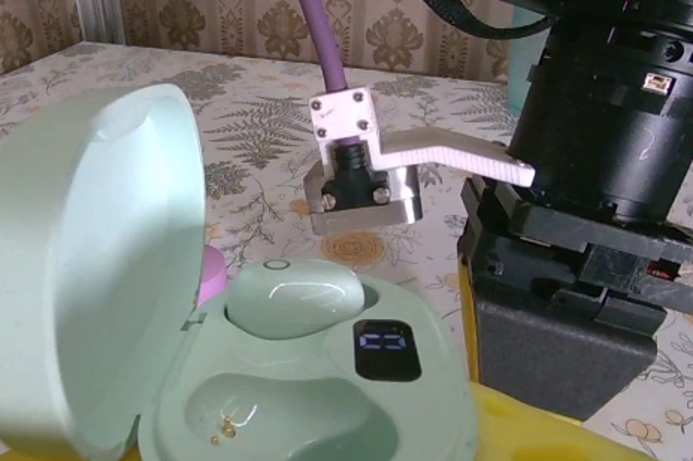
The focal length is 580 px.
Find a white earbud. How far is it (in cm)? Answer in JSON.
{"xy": [280, 299], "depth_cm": 8.5}
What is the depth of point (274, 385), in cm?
7.2
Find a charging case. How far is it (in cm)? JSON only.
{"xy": [309, 448], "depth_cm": 6.6}
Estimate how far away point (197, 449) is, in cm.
6.0
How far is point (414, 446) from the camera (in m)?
0.060
